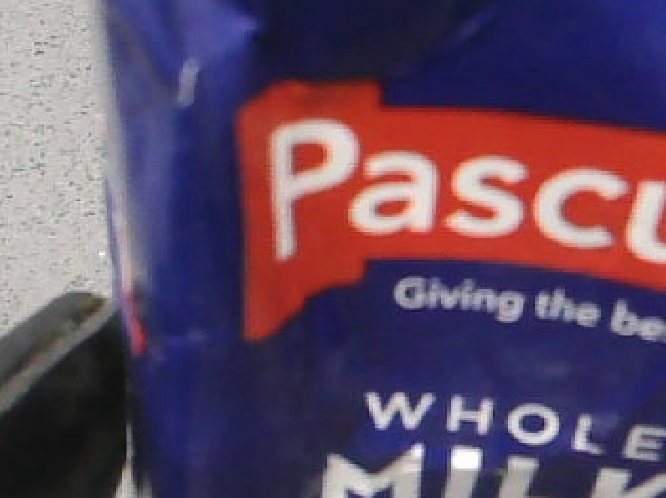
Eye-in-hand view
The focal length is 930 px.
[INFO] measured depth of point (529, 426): 8.7 cm
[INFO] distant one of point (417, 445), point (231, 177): Point (417, 445)
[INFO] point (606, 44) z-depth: 6.1 cm
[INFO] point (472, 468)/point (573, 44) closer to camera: Point (573, 44)
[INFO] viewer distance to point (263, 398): 8.0 cm
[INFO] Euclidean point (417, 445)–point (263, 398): 1.9 cm
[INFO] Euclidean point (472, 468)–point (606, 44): 4.8 cm
